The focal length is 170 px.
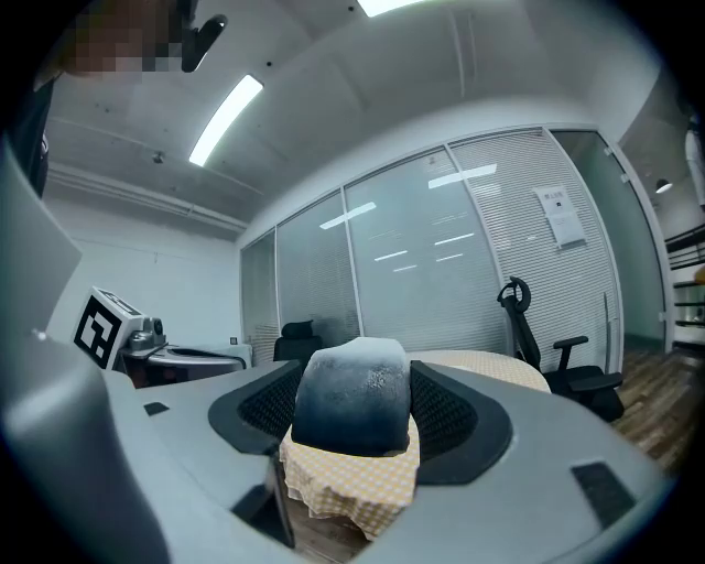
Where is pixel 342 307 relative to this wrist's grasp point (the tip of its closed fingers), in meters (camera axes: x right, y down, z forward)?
(-0.098, 0.194, 1.378)

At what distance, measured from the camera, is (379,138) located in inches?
57.97

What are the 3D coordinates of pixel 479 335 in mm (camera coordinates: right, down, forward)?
(858, 374, 947)

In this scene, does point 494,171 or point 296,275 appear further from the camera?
point 296,275

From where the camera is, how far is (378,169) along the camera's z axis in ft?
4.656

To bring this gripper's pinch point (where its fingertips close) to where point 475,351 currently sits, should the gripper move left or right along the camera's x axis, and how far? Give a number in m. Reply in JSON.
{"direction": "right", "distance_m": 0.683}

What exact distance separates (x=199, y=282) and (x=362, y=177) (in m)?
2.764

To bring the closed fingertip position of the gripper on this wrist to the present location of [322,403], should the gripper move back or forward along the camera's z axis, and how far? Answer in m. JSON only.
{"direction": "back", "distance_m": 0.027}

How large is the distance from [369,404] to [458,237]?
51.66 inches

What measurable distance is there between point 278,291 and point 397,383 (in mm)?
2070

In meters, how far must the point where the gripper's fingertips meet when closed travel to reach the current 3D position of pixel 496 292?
1.268

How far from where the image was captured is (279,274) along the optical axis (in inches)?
77.09

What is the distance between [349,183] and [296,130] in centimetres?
140.7

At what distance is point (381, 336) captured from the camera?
1284mm

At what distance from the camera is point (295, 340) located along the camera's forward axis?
4.503ft

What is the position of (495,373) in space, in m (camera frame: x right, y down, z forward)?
(0.546, 0.361, 0.477)

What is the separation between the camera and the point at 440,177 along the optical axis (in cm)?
116.9

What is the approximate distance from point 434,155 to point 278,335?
251.1cm

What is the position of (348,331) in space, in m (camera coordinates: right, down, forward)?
(-0.044, 0.445, 1.430)

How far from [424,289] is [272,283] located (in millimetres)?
1767

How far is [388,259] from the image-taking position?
132.8 centimetres

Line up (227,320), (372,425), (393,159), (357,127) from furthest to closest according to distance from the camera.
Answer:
(227,320)
(357,127)
(393,159)
(372,425)

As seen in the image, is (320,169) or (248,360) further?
(248,360)

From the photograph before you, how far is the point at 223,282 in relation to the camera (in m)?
2.336

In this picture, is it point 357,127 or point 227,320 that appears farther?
point 227,320

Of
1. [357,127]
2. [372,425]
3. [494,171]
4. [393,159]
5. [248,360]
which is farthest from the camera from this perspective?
[248,360]

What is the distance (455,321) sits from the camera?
1039 mm
